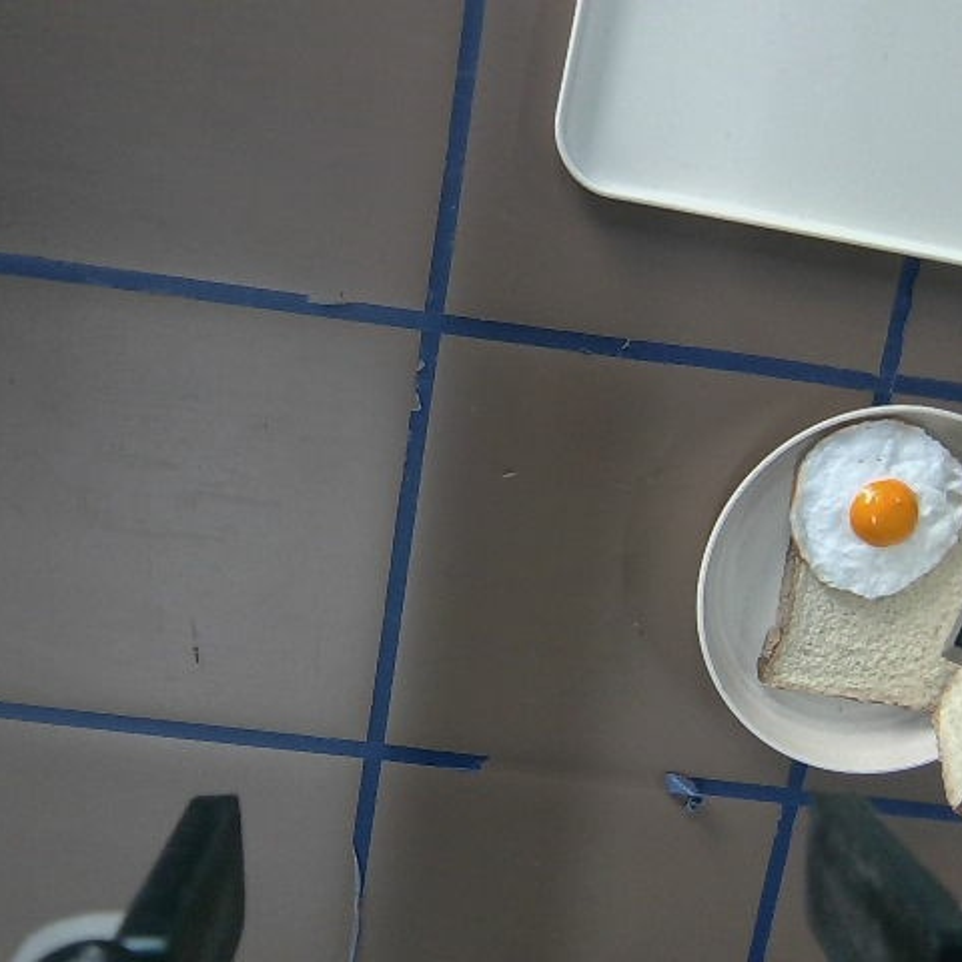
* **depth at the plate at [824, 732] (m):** 0.51
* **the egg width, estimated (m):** 0.09
